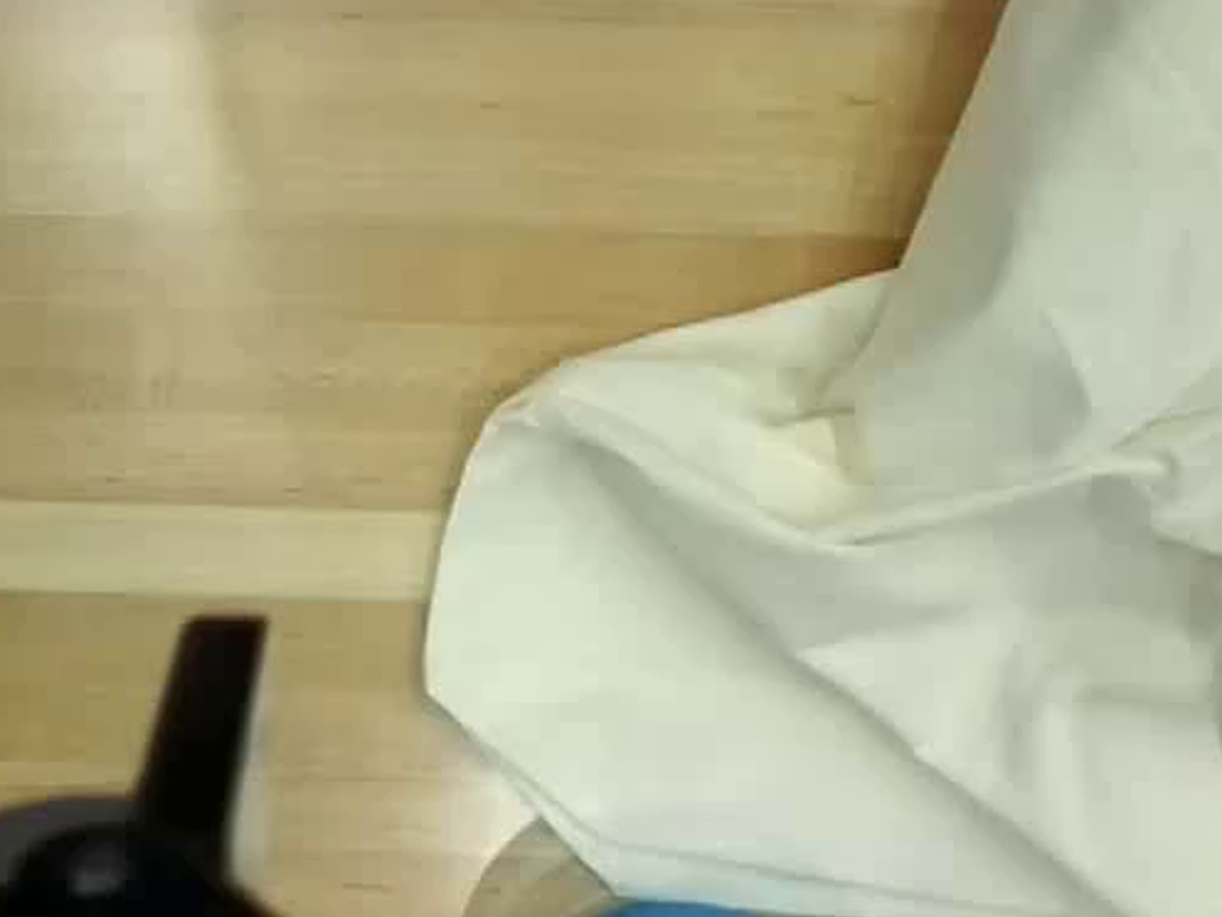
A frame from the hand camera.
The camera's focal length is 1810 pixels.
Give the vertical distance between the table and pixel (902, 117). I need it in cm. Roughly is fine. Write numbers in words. zero centimetres
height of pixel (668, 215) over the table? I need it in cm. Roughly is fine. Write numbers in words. zero centimetres
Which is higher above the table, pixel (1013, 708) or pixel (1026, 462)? pixel (1026, 462)
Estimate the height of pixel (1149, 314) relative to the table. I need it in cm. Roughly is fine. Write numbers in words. seven centimetres
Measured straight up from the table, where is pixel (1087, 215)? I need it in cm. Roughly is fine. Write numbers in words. seven centimetres
